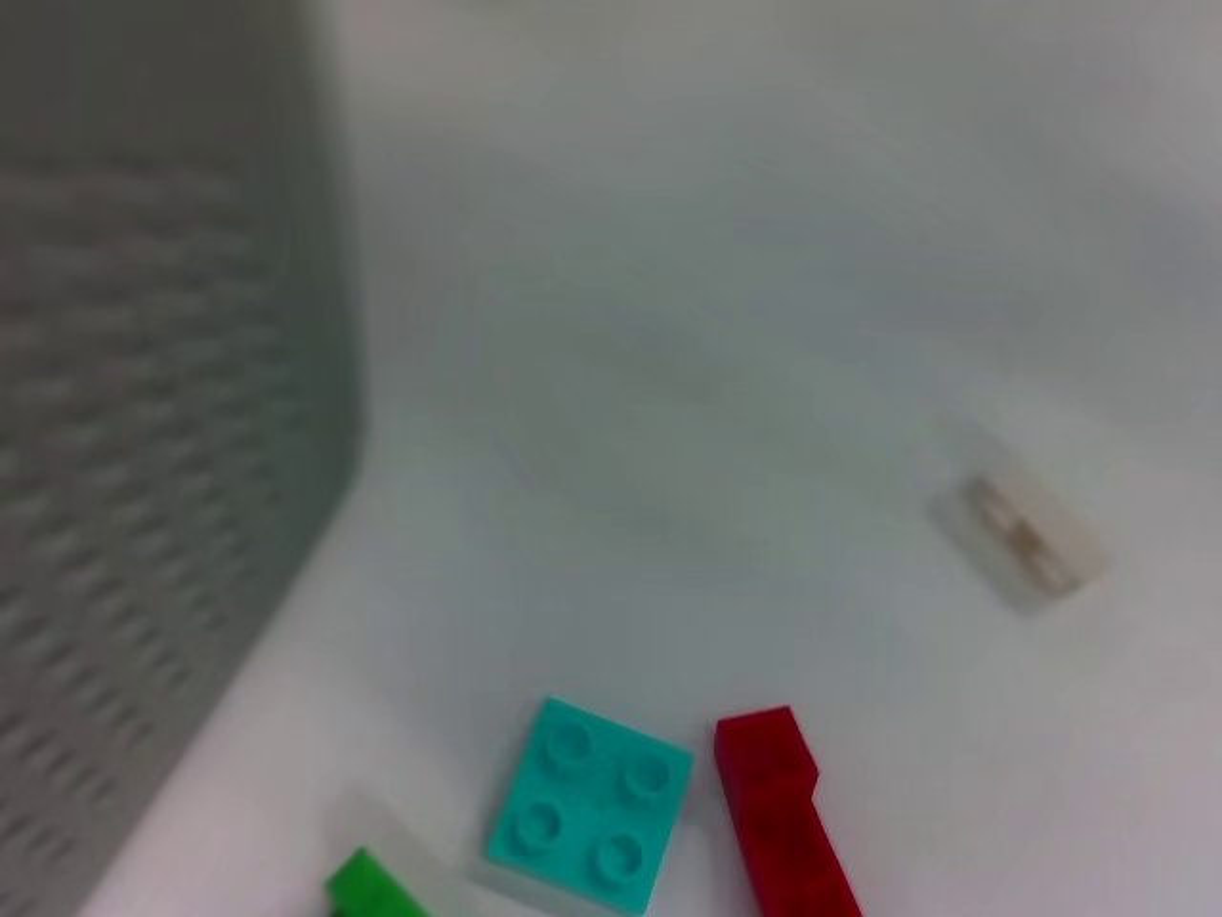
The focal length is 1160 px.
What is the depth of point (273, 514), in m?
0.20
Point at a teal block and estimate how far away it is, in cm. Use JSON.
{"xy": [596, 793], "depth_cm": 21.9}
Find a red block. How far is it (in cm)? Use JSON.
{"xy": [760, 753], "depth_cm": 22.6}
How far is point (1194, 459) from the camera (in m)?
0.28
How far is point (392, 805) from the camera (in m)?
0.22
